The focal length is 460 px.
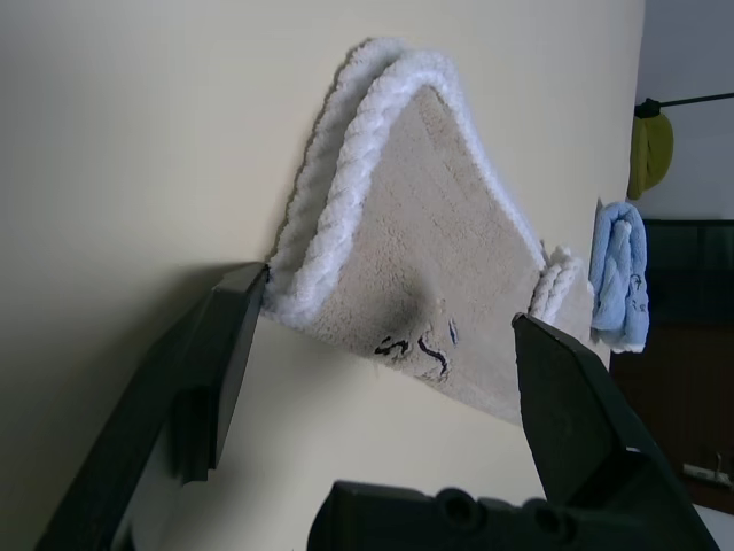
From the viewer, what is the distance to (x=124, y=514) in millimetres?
62

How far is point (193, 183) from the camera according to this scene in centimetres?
10.9

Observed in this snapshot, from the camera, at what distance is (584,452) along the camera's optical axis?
8.8cm

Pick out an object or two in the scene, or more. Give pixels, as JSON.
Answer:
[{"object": "dark stitched lettering", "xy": [414, 347]}]

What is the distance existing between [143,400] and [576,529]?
0.07 metres

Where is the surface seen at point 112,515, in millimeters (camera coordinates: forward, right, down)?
(61, -34, 32)

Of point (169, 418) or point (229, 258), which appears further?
point (229, 258)

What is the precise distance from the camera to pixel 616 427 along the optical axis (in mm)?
82

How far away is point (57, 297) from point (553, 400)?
0.353 feet

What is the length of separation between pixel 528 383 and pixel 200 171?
3.83 inches

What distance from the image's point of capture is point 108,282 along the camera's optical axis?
97mm

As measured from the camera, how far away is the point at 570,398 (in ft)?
0.31

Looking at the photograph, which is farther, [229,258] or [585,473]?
[229,258]

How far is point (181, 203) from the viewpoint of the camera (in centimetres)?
10.8

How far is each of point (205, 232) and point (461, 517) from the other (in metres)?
0.09

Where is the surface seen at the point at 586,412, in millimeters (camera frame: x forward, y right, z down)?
(90, 44, 27)

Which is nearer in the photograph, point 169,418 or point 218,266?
point 169,418

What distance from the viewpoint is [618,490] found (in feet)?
0.27
